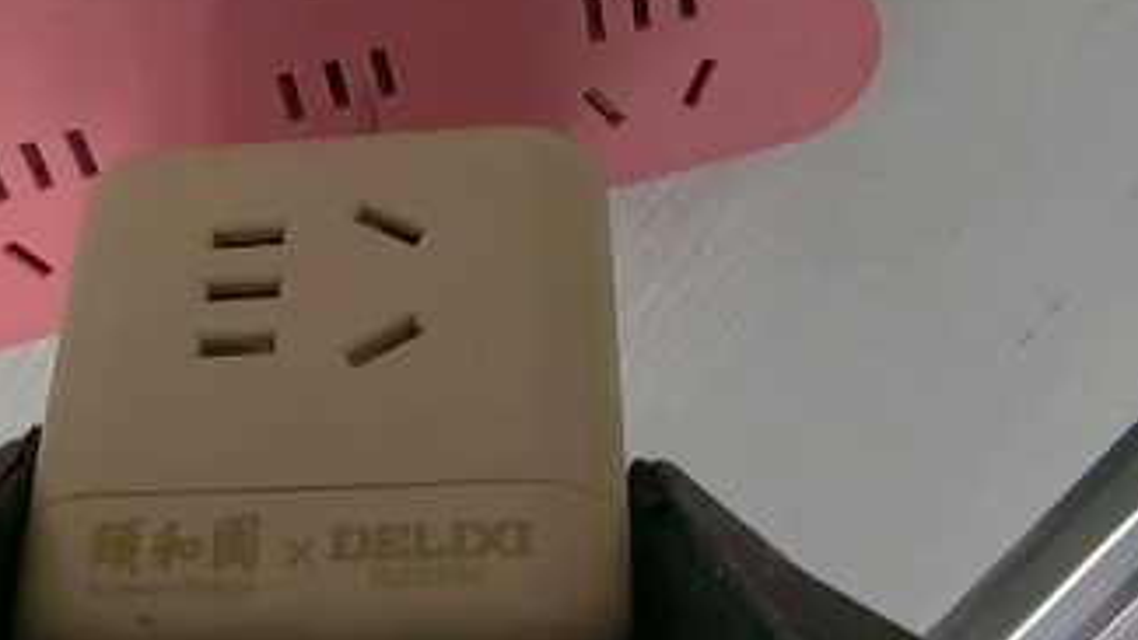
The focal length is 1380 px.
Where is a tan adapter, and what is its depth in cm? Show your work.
Location: (327, 571)
Endpoints: (40, 463), (625, 463)
Size in the image = 625 - 40 = 585 px
Physical size: about 5.4 cm
Depth = focal length * physical size / size in the image = 1380 * 5.4 / 585 = 12.7 cm
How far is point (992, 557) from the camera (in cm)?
27.7
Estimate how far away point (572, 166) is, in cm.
14.1
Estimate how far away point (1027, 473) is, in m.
0.268
